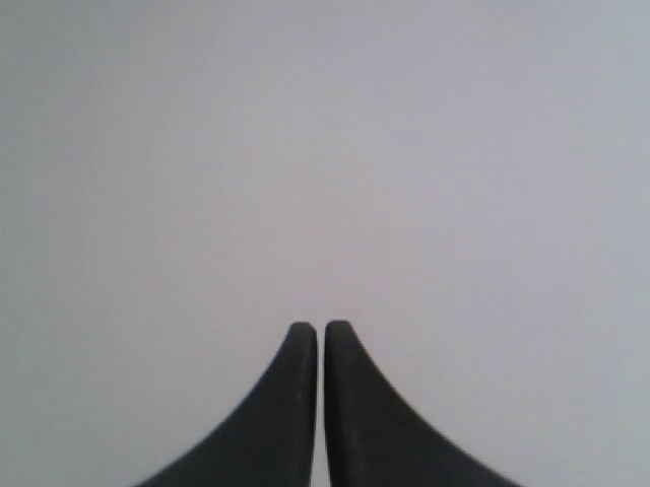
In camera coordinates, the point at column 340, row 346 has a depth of 103 mm.
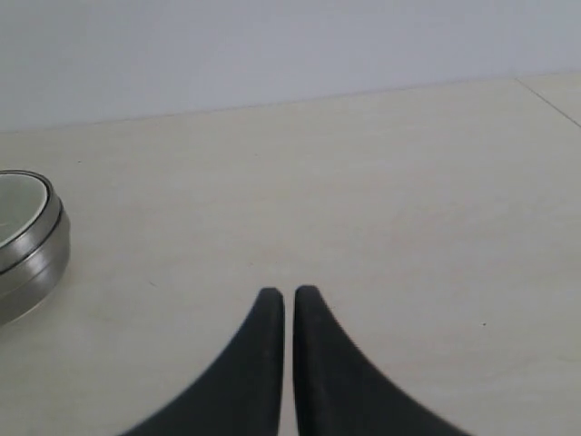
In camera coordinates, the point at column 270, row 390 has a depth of 71 mm.
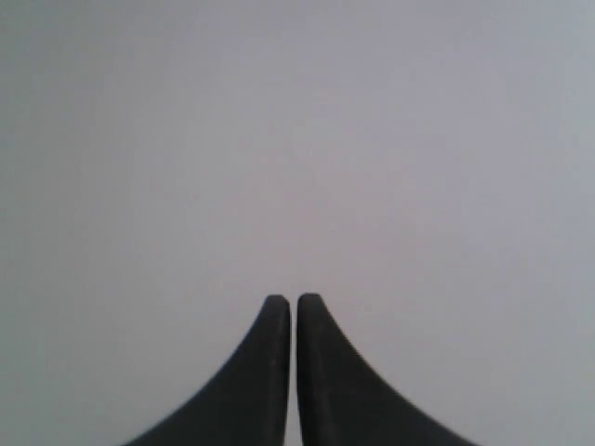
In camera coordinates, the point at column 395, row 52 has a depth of 418 mm.
